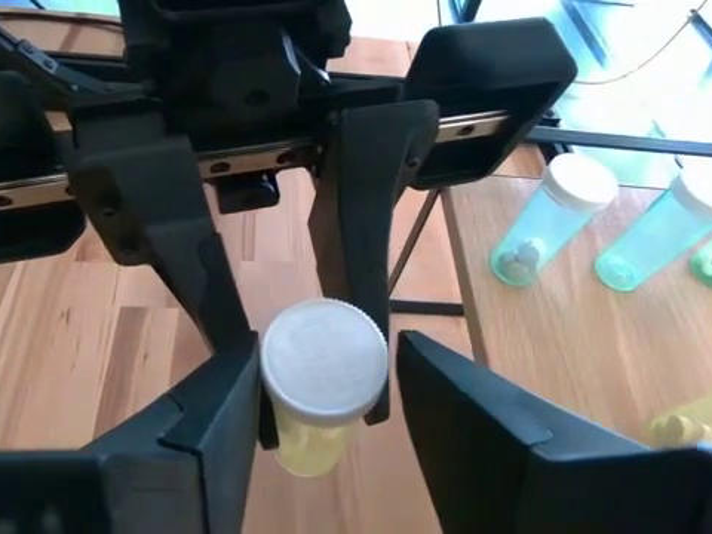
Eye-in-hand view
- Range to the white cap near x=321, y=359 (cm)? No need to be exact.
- 10 cm
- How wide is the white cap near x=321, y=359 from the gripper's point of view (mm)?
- 26 mm
